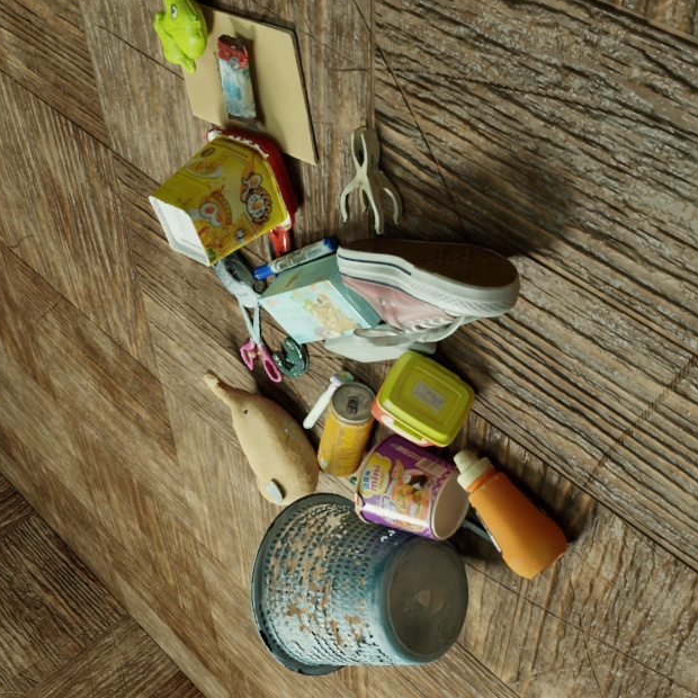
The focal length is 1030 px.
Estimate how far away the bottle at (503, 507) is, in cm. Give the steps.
Endpoints: (455, 455), (552, 564)
True size: about 15.5 cm
Size in pixels = sqrt((552 - 455)^2 + (564 - 455)^2) = 146 px
Distance = focal length * true size / size in pixels = 1030 * 15.5 / 146 = 109.3 cm
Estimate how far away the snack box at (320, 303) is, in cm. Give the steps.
Endpoints: (260, 294), (381, 321)
True size: about 13.5 cm
Size in pixels = sqrt((381 - 260)^2 + (321 - 294)^2) = 124 px
Distance = focal length * true size / size in pixels = 1030 * 13.5 / 124 = 112.1 cm
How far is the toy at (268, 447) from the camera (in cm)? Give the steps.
Endpoints: (212, 373), (279, 505)
True size: about 20.8 cm
Size in pixels = sqrt((279 - 212)^2 + (505 - 373)^2) = 148 px
Distance = focal length * true size / size in pixels = 1030 * 20.8 / 148 = 144.8 cm
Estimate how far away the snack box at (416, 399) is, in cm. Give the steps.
Endpoints: (385, 379), (464, 423)
True size: about 9.5 cm
Size in pixels = sqrt((464 - 385)^2 + (423 - 379)^2) = 90 px
Distance = focal length * true size / size in pixels = 1030 * 9.5 / 90 = 108.7 cm
